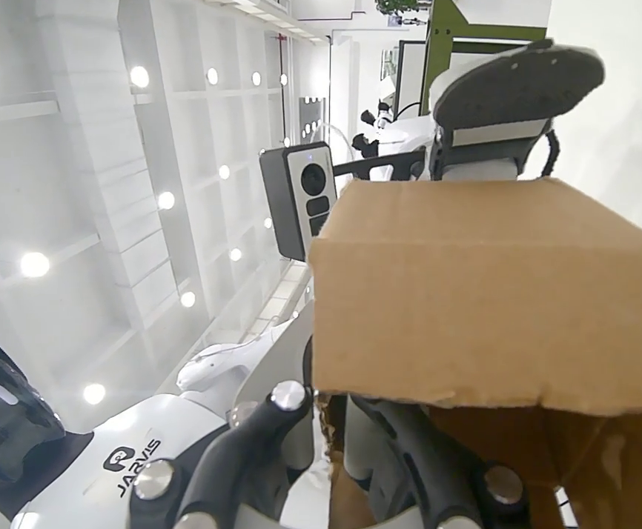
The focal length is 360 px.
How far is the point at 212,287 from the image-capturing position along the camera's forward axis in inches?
187.27

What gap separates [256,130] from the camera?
16.595 ft

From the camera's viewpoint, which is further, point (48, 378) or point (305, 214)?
point (48, 378)

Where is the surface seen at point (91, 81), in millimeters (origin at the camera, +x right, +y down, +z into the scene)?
(-1978, -1601, 3221)

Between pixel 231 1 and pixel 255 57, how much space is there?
104.2 cm

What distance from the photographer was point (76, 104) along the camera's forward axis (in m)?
3.15

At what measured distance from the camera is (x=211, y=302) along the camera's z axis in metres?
4.79

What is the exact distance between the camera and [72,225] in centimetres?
352.7

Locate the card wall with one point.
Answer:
[509, 321]

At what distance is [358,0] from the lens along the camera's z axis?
4.23 metres

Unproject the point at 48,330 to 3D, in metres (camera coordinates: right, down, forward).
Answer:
(-2.555, 0.604, 3.420)

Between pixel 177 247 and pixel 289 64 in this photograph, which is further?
pixel 289 64

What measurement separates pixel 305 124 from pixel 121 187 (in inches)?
109.84

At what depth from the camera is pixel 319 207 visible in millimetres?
206

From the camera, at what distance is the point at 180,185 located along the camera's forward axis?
409.3cm

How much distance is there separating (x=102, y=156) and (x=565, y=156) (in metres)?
3.89

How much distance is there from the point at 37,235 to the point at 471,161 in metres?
4.05

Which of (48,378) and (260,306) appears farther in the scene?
(260,306)
